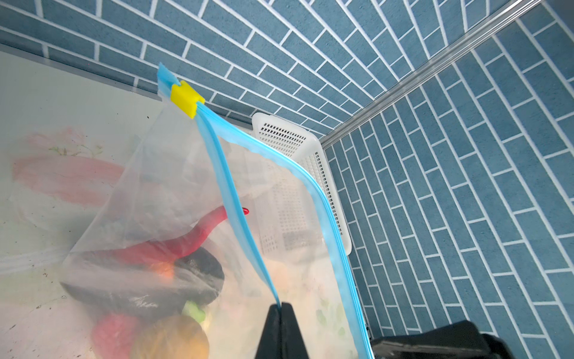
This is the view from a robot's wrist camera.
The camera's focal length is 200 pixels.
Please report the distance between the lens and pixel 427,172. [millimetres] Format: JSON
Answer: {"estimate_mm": 601}
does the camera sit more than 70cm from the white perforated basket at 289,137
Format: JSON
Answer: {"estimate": false}
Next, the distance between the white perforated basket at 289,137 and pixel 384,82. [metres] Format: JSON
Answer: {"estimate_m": 0.336}
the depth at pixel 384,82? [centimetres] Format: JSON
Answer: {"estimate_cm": 61.1}
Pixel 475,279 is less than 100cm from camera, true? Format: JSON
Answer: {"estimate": true}
